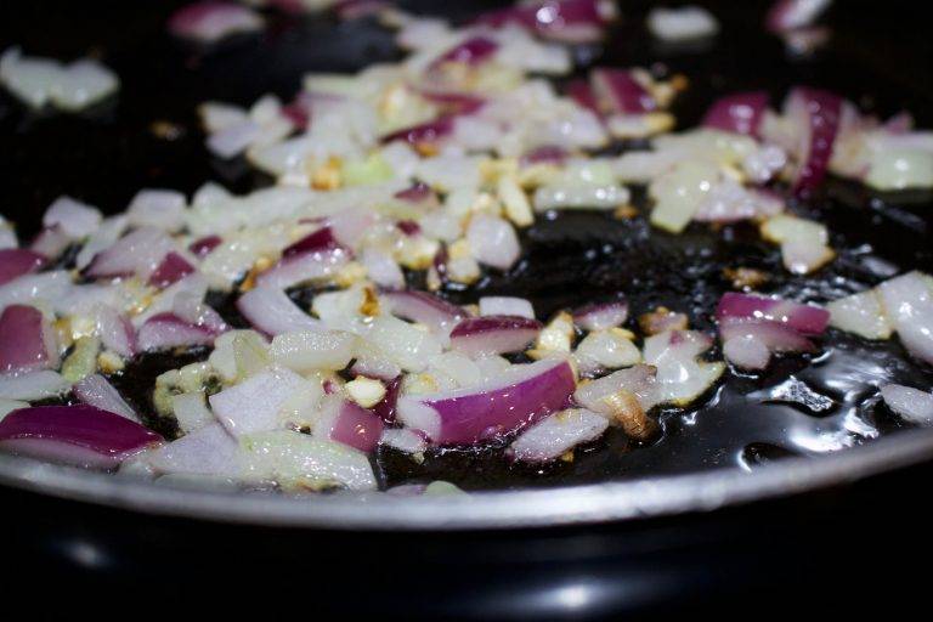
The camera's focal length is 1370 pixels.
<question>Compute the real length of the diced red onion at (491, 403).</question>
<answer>approximately 22 mm</answer>
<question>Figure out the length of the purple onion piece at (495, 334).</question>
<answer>approximately 13 mm</answer>
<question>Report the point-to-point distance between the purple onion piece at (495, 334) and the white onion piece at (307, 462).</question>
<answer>approximately 33 mm</answer>
